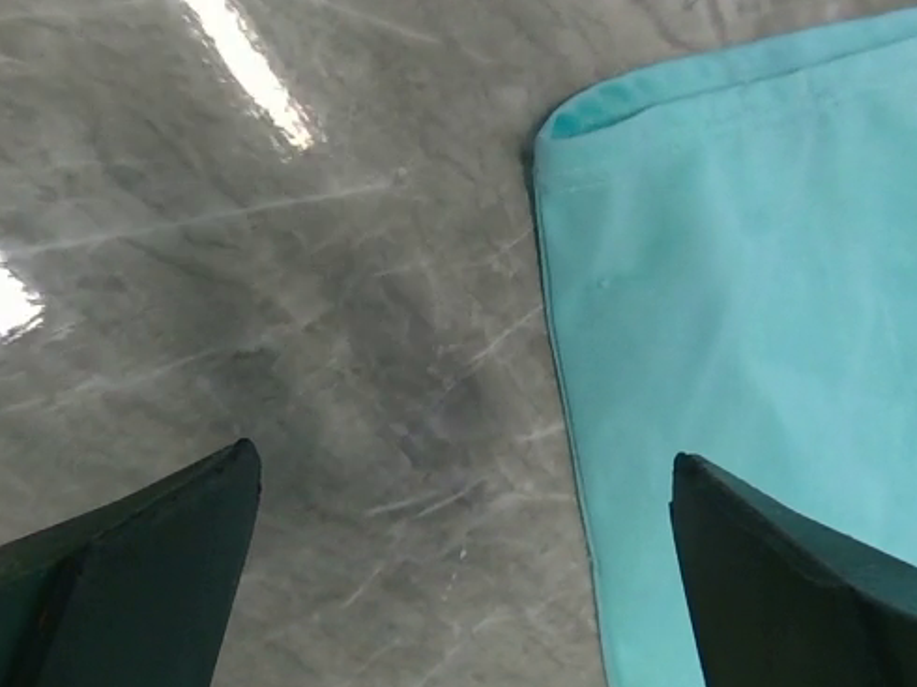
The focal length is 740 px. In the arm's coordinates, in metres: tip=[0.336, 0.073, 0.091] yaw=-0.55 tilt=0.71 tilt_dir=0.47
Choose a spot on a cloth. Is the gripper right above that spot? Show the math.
Cloth: pixel (816, 238)
Spot straight below the gripper: (366, 370)
Offset right in the image ≈ 0.165 m
Offset up in the image ≈ 0.035 m
Image right, in the arm's axes = (cos(yaw), sin(yaw)) = (cos(-0.55), sin(-0.55)) = (0.853, -0.523)
Image up, in the arm's axes = (-sin(yaw), cos(yaw)) = (0.523, 0.853)
Move = offset right · image right + offset up · image up = 0.165 · (0.853, -0.523) + 0.035 · (0.523, 0.853) = (0.159, -0.056) m
New position = tip + move = (0.336, 0.073) + (0.159, -0.056) = (0.495, 0.017) m
Distance to move = √(0.159² + (-0.056)²) = 0.169 m
Lined up (within 0.02 m)? 0.169 ≥ 0.02, so no
